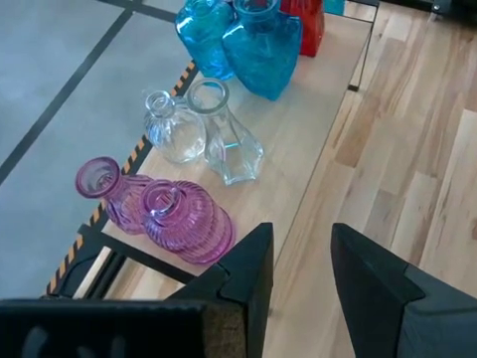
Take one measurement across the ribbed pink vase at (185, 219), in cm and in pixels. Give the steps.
Real size ~ 5.5 cm
Edge pixels: (160, 245), (209, 196)
Size in the image = sqrt((209 - 160)**2 + (245 - 196)**2) = 69 px
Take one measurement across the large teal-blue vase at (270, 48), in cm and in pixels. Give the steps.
Real size ~ 8.5 cm
Edge pixels: (223, 35), (298, 57)
Size in the image = sqrt((298 - 223)**2 + (57 - 35)**2) = 78 px
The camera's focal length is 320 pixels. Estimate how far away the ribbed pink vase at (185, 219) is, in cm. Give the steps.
Depth = focal length * real size / size in the image = 320 * 5.5 / 69 = 25.5 cm
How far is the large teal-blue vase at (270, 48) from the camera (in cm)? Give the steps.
Depth = focal length * real size / size in the image = 320 * 8.5 / 78 = 34.9 cm
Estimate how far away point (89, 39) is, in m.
1.86
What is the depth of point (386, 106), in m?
0.56
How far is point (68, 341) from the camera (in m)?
0.04
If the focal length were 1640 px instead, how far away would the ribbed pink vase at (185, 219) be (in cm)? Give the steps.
Depth = focal length * real size / size in the image = 1640 * 5.5 / 69 = 130.7 cm
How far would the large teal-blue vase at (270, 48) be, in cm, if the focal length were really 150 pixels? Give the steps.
Depth = focal length * real size / size in the image = 150 * 8.5 / 78 = 16.3 cm
